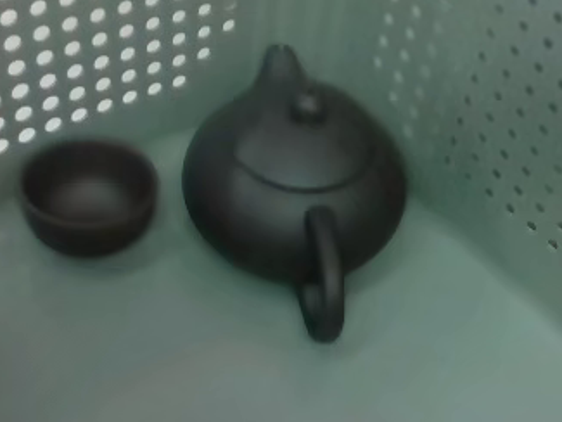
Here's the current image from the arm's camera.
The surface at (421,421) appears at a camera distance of 355 millimetres.
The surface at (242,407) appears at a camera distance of 352 millimetres.
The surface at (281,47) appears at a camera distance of 396 millimetres.
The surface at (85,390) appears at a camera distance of 350 millimetres.
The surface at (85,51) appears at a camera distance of 353 millimetres.
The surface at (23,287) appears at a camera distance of 371 millimetres.
